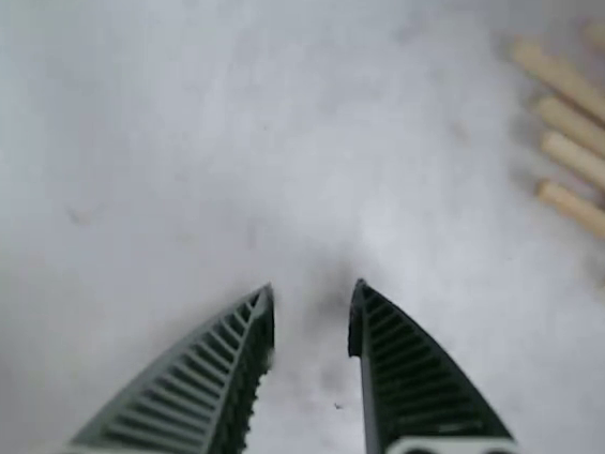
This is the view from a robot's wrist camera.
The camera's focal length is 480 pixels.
pixel (195, 413) depth from viewpoint (cm): 9.0
measured depth of pixel (588, 237) (cm): 13.3
distance between pixel (96, 332) and pixel (195, 413) (cm): 8.2
estimated 3D distance, pixel (575, 155) to pixel (588, 237) (cm): 2.4
nearest pick (pixel (575, 155), pixel (27, 193)): pixel (575, 155)
sensor-to-pixel (96, 332) distance (cm): 15.8
pixel (508, 393) camera distance (cm): 14.2
